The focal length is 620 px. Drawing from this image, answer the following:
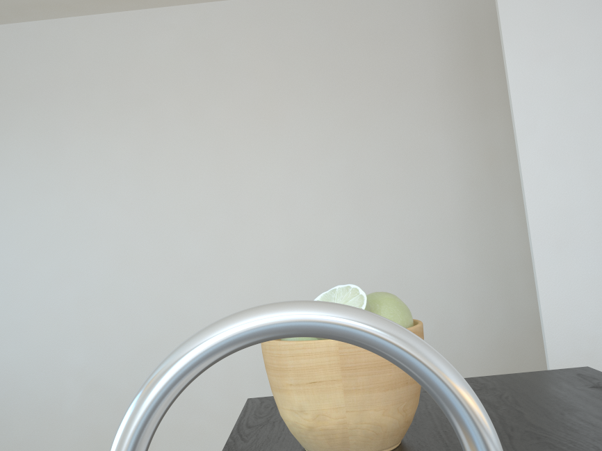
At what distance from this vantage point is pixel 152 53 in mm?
3438

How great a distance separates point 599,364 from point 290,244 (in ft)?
5.72

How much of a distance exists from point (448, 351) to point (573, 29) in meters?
1.84

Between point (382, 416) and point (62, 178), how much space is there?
10.1 ft

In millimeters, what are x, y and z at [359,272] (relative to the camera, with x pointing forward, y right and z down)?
(3339, 316, 250)

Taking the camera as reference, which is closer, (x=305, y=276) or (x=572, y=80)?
(x=572, y=80)

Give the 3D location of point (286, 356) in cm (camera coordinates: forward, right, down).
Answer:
(71, -2, 15)

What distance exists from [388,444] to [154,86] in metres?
3.03

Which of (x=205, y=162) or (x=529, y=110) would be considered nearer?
(x=529, y=110)

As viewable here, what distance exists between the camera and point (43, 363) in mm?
3350

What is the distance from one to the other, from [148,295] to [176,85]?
118 centimetres

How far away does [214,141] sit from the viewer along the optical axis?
3.40 metres

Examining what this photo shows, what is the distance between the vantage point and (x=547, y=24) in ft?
6.63

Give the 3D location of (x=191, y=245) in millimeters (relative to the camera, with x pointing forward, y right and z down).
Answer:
(3367, -598, 109)

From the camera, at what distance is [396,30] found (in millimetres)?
3412

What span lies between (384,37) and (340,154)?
71 centimetres

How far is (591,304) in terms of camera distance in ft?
6.45

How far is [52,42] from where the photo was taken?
3.45m

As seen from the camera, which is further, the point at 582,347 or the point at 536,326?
the point at 536,326

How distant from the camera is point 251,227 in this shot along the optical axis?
337 cm

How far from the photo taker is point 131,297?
11.0ft
